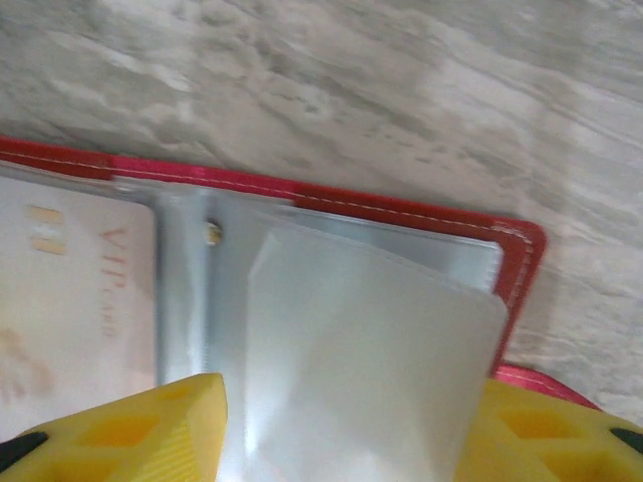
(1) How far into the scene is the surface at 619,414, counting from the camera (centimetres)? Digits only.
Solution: 11.0
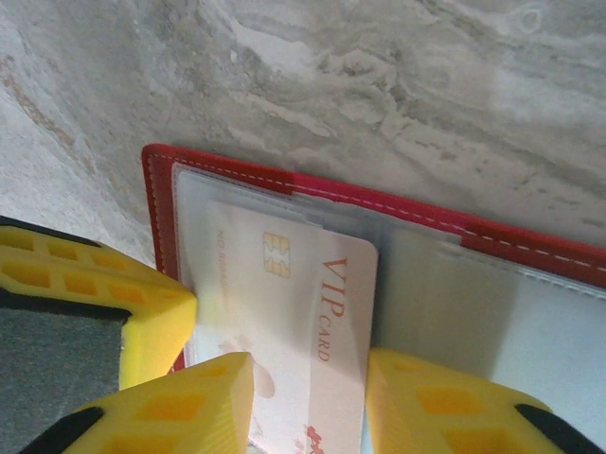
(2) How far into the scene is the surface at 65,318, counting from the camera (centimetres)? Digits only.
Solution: 7.9
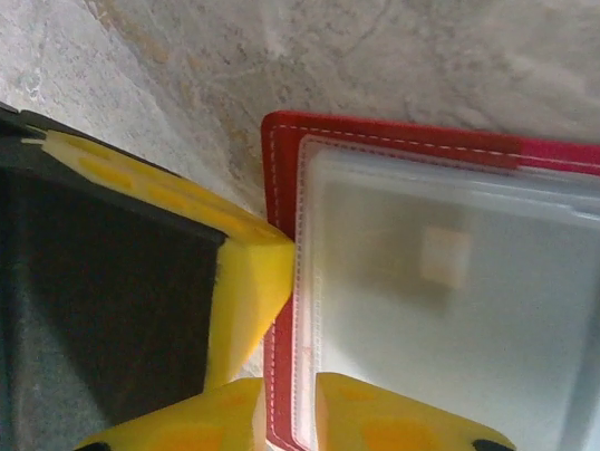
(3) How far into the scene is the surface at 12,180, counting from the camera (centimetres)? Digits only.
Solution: 6.0
